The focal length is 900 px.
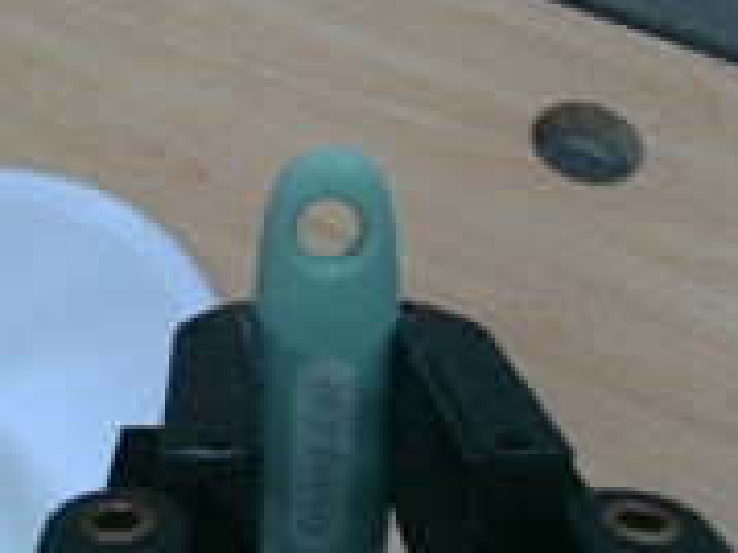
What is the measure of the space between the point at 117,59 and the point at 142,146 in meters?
0.06

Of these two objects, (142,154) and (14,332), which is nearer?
(14,332)

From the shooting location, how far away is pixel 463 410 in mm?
83

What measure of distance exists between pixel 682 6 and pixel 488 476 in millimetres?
1491

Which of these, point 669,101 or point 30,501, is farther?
point 669,101

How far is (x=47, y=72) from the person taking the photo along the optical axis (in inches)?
16.00

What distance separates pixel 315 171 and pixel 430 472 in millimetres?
36

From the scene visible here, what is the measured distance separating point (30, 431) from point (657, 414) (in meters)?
0.22

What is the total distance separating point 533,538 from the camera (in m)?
0.08

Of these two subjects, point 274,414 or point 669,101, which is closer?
point 274,414

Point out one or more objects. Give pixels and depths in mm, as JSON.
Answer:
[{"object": "pale green spatula", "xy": [319, 447], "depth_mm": 105}]

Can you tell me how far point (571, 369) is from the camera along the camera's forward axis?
13.59 inches

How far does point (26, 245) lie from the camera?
333 mm

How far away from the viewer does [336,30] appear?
44.3 cm

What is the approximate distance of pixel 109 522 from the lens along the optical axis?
6.9 cm

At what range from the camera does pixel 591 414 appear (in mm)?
335

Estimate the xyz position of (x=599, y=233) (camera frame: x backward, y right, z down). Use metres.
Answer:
(-0.386, 0.093, -0.017)

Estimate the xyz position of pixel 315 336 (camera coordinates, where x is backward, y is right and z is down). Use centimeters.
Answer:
(-10.0, -0.6, 0.7)
